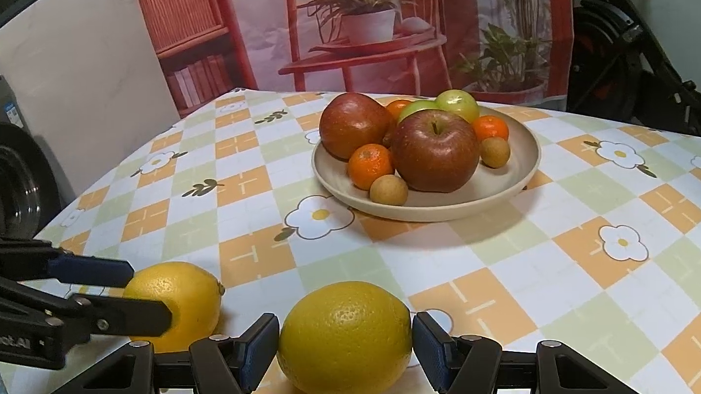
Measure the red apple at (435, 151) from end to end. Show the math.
Physical size ≈ 6.5 cm
Opposite edges: (390, 151), (479, 151)
Size in the image = 479 − 390 = 89 px
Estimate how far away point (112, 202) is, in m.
0.386
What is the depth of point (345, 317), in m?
0.129
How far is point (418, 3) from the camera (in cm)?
80.1
